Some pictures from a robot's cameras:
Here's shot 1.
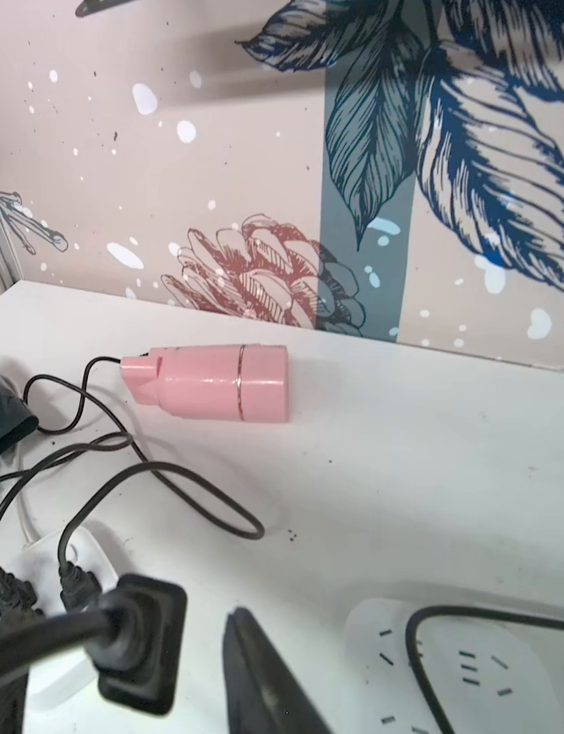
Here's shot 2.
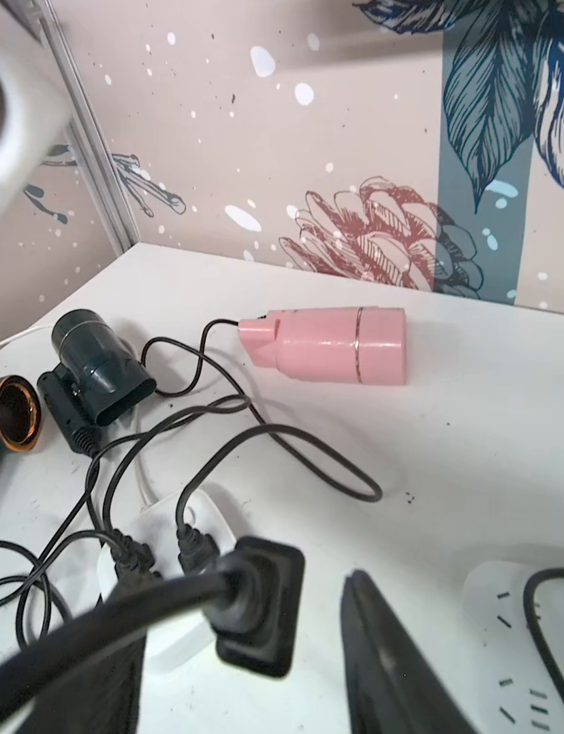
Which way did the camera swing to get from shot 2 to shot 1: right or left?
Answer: Right
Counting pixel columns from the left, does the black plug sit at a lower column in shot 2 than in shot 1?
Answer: No
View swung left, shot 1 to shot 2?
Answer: Yes
